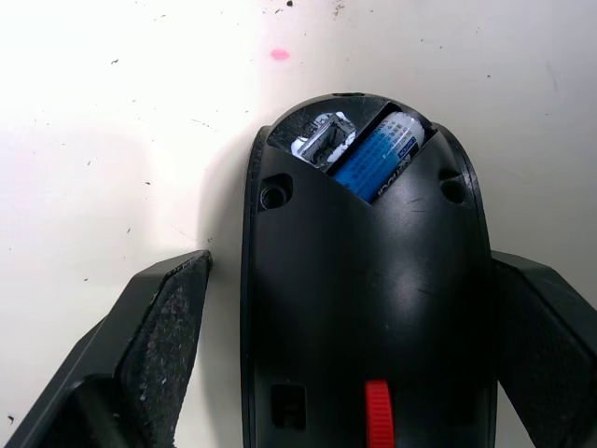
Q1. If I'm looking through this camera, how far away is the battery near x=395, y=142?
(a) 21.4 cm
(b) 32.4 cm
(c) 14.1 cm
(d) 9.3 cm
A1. (d)

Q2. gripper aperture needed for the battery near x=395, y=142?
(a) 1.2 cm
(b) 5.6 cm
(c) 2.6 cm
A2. (a)

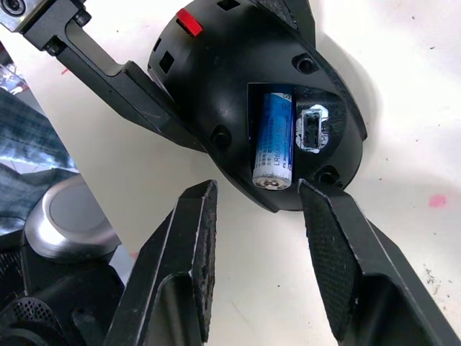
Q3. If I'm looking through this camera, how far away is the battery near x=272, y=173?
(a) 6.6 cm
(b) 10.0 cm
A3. (b)

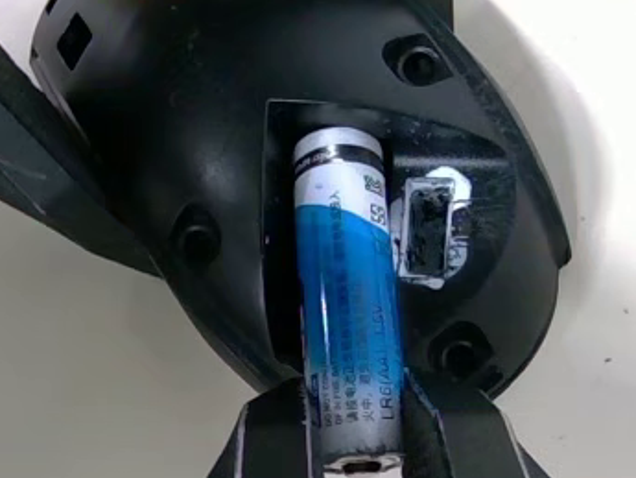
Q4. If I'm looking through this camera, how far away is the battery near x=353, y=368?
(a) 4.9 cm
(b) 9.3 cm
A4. (b)

